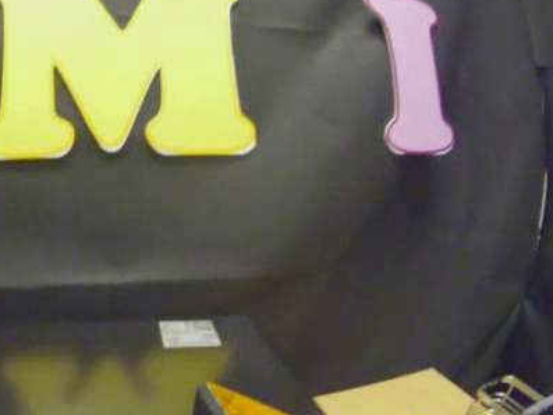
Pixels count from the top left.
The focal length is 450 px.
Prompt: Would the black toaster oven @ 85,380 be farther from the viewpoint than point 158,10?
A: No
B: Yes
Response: A

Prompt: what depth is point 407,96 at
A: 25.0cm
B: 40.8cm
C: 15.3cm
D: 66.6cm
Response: D

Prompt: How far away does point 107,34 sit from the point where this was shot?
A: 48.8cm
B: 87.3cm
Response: A

